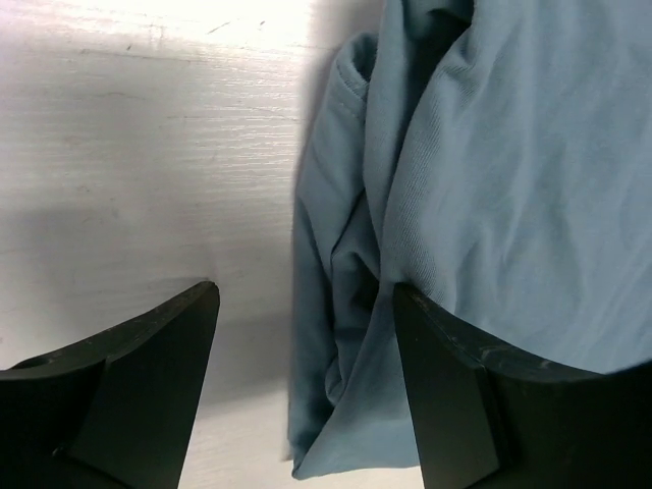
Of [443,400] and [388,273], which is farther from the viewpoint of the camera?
[388,273]

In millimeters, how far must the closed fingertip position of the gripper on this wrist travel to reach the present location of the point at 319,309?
21

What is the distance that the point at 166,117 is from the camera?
12.1cm

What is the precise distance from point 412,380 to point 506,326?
3.41 inches

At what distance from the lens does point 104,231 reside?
12.9 cm

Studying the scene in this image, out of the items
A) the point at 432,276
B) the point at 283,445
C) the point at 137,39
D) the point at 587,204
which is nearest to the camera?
the point at 137,39

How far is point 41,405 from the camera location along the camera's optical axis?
0.06m

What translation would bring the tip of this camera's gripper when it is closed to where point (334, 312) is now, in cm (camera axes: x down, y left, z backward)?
(1.0, -1.2, -1.6)

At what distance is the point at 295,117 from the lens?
0.14 meters

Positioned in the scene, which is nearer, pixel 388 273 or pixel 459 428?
pixel 459 428

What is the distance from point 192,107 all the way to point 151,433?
92mm

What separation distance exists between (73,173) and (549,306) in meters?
0.20

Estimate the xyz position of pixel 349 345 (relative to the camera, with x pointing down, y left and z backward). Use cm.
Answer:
(4.0, -1.3, -16.5)

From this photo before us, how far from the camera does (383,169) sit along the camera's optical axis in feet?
0.42

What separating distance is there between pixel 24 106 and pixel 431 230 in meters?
0.12

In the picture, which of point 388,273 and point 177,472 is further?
point 388,273

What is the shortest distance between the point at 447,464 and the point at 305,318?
0.09 m

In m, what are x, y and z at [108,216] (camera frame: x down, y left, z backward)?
(-0.010, 0.067, -0.127)

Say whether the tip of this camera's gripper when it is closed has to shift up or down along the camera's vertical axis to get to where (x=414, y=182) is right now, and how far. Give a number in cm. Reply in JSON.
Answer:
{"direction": "up", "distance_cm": 3.7}

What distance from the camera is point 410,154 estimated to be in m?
0.12

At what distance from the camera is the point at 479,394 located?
0.228ft

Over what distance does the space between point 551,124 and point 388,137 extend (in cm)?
7.5

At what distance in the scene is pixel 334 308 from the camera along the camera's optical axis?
0.539 ft

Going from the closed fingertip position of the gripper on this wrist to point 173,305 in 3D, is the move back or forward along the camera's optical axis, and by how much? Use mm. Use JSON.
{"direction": "back", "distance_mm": 33}

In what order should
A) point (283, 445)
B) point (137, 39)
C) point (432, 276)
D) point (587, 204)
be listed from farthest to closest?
point (283, 445) → point (587, 204) → point (432, 276) → point (137, 39)

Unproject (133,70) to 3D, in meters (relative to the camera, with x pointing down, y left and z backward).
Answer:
(-0.051, 0.053, -0.113)

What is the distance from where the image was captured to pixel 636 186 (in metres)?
0.18
